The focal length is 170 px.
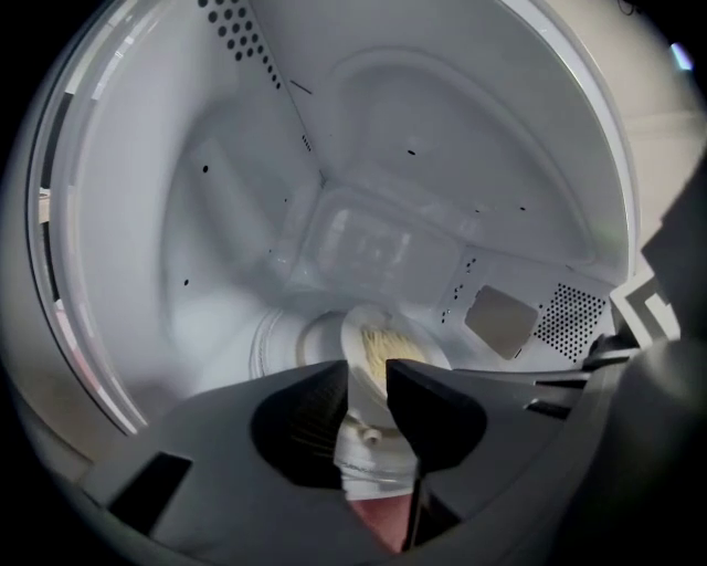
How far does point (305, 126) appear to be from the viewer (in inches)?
3.61

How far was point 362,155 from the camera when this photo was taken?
142mm

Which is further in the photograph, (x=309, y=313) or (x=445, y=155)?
(x=309, y=313)

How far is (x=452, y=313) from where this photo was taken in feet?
0.897

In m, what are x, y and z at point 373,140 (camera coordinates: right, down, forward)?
(0.009, -0.113, 0.115)

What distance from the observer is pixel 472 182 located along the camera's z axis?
123 mm

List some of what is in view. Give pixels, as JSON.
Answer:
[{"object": "round white plate", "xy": [356, 335]}]

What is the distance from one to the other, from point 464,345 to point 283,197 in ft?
1.016

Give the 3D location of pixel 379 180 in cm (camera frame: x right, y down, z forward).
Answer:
(2.1, -12.3, 19.2)

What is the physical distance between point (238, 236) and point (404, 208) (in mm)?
218

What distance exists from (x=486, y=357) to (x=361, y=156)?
0.278m

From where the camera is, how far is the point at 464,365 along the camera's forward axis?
19.7 cm

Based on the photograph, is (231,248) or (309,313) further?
(309,313)

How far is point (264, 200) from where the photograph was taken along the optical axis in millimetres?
129

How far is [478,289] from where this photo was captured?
23.2cm

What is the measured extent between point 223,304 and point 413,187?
0.227 m

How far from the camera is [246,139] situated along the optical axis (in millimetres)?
62

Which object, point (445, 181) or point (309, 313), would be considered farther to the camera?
point (309, 313)
